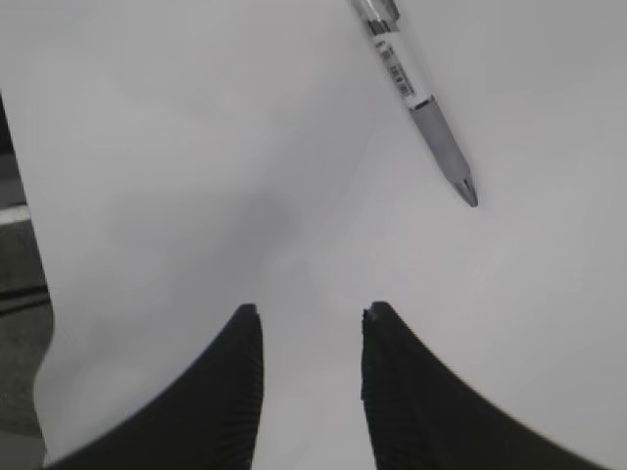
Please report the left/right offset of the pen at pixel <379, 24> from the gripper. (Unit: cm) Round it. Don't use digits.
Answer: right by three centimetres
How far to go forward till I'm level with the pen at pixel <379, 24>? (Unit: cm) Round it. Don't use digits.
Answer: twelve centimetres
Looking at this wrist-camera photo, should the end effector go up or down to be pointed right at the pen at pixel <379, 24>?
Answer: up
